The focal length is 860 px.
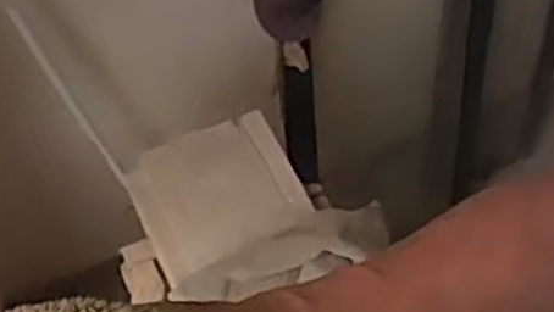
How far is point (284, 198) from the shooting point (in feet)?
4.802

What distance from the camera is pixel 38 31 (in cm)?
156.0

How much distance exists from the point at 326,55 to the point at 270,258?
0.690 m

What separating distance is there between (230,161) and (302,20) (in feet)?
1.377

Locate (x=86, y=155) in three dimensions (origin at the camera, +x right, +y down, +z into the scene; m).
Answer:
(-0.431, -0.001, 1.942)

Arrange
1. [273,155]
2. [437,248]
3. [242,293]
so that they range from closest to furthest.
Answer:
[437,248] < [242,293] < [273,155]

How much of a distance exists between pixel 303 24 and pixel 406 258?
55.11 inches

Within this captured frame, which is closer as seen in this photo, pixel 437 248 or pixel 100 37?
pixel 437 248

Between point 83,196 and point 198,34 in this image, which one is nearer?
point 198,34

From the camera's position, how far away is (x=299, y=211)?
4.776 ft

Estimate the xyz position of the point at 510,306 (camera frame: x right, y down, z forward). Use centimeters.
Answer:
(11.5, 7.4, 42.1)

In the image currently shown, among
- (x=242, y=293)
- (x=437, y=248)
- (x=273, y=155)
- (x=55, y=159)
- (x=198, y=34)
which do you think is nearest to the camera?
(x=437, y=248)

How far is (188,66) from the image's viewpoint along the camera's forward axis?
1757mm

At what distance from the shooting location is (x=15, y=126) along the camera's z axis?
72.91 inches

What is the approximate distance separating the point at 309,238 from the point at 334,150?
84.8cm

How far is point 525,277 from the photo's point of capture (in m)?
0.418

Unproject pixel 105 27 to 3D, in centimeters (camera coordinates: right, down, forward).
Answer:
(-32.4, -24.3, 162.7)

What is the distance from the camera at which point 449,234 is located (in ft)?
1.338

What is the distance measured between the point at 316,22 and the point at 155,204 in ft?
1.910

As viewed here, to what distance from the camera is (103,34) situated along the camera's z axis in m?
1.640

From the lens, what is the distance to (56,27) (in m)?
1.594

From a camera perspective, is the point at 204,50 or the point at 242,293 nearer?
the point at 242,293

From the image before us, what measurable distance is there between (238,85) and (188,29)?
0.640 ft
